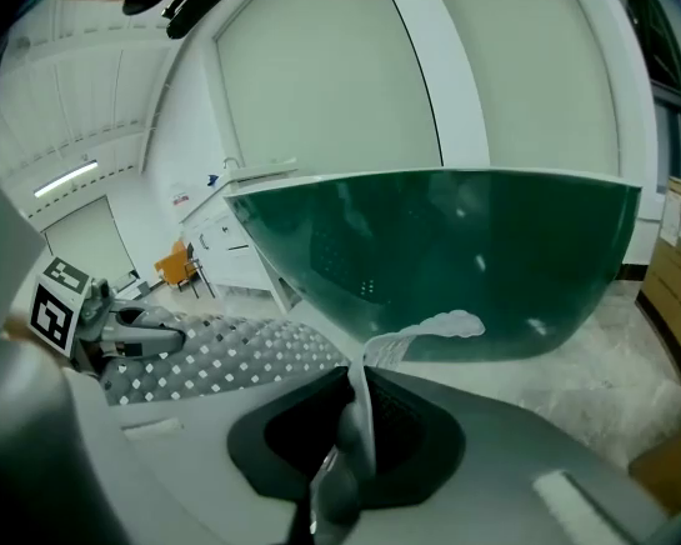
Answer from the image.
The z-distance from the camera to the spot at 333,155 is 106.1 centimetres.
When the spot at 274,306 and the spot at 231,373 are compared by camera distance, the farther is the spot at 274,306.
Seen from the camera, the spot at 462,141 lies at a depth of 60.1 centimetres.
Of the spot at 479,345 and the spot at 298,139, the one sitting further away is the spot at 298,139.
